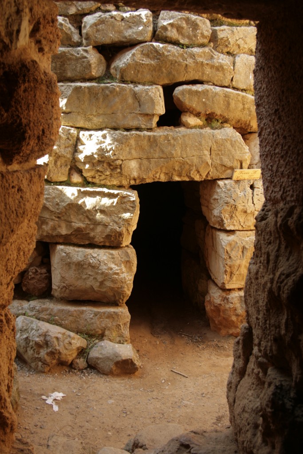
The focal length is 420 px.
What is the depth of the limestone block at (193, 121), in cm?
471.9
